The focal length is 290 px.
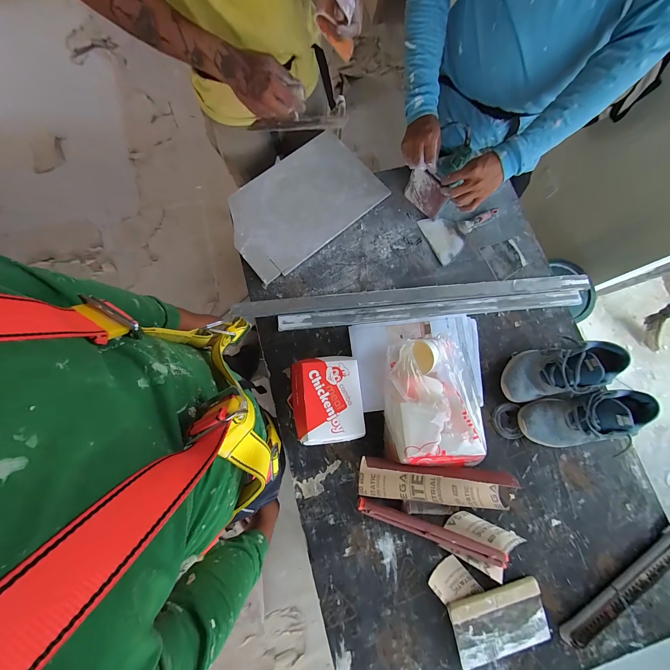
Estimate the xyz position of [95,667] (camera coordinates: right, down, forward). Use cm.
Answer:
(-13.1, 18.2, 15.6)

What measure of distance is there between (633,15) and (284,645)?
2.078 meters

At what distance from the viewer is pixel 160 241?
1565mm

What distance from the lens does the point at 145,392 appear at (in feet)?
0.987

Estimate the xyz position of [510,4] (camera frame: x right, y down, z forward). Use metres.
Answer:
(0.313, -0.589, 0.507)

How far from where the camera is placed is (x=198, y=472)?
24.6 cm

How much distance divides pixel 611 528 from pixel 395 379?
598mm

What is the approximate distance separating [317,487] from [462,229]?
0.727 metres

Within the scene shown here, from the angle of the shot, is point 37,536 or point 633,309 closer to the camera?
point 37,536

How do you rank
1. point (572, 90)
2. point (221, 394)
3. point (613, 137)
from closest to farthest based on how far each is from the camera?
point (221, 394), point (572, 90), point (613, 137)

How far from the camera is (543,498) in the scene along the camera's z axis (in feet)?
2.085

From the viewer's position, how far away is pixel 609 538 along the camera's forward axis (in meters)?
0.619

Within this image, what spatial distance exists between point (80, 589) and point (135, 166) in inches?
84.15

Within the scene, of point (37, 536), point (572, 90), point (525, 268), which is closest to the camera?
point (37, 536)

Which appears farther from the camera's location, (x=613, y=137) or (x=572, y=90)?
(x=613, y=137)

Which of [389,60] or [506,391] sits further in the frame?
[389,60]

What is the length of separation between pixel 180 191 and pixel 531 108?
1744 mm

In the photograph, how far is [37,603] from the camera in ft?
0.476

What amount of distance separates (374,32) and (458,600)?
2774 millimetres

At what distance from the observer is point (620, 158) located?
1135 mm

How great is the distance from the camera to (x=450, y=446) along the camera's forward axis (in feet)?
1.734

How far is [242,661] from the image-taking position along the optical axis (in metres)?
1.161

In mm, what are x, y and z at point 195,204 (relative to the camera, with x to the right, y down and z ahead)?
(-820, -769, 1675)
